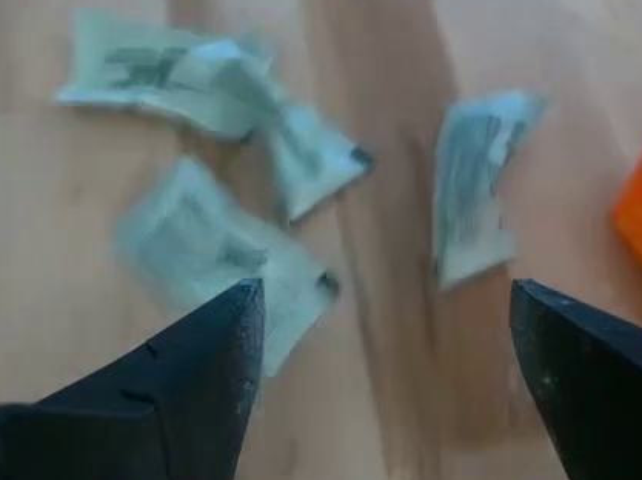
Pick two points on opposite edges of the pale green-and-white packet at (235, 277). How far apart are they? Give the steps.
Real size ≈ 5.9 cm
Endpoints: (142, 200), (302, 333)
Apparent size = √((302 - 142)² + (333 - 200)²) = 208 px
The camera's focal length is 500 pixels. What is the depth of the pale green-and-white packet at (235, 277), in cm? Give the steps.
Depth = focal length · real size / apparent size = 500 · 5.9 / 208 = 14.2 cm
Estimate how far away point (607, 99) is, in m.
0.16
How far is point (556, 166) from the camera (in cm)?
15.1
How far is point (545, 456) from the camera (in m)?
0.12
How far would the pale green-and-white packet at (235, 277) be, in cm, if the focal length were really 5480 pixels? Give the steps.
Depth = focal length · real size / apparent size = 5480 · 5.9 / 208 = 155.4 cm
